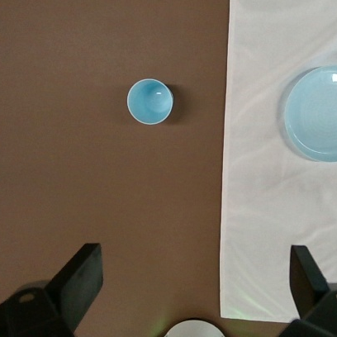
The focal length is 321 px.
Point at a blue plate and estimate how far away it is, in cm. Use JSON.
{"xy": [332, 114], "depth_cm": 61.3}
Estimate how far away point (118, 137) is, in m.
0.63
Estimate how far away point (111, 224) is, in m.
0.66
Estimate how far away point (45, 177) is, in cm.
64.7
